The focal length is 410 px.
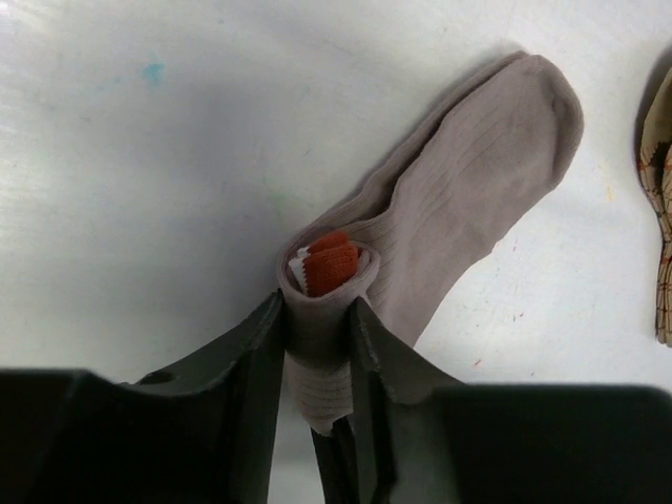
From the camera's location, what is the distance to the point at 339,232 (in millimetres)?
153

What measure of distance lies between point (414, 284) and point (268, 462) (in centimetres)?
10.9

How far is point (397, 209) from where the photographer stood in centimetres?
16.1

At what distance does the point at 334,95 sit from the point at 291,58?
0.020 meters

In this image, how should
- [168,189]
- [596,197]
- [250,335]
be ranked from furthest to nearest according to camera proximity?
[596,197], [168,189], [250,335]

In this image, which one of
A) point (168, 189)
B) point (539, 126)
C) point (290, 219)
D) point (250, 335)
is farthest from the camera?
point (539, 126)

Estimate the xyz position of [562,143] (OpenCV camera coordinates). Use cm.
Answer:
(11.0, -5.4, 19.8)

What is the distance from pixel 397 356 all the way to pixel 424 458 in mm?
50

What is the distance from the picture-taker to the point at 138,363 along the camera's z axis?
0.477 feet

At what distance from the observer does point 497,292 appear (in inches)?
9.35

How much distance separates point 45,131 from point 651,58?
289 millimetres

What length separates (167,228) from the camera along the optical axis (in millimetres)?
133

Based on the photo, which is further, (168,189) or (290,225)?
(290,225)

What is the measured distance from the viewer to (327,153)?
0.151 metres

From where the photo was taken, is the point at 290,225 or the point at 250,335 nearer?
the point at 250,335

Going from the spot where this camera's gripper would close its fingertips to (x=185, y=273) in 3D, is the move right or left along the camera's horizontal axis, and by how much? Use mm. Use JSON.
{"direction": "left", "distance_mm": 46}

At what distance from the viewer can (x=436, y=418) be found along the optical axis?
35mm

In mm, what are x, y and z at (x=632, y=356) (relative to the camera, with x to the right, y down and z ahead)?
(284, 97, 388)

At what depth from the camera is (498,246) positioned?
0.222 metres

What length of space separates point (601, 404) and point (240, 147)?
124mm

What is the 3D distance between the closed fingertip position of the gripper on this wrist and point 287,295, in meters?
0.018

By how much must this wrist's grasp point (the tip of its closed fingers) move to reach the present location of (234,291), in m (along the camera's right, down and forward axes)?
(-0.031, -0.004, 0.005)

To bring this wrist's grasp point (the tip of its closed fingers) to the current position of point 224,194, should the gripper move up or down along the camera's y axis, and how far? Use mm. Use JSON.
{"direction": "up", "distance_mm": 38}

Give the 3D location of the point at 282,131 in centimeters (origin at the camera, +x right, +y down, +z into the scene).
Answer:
(-1.8, -4.2, 14.0)

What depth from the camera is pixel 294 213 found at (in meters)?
0.154

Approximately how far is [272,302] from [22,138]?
0.266 feet

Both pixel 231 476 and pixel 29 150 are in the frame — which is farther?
pixel 29 150
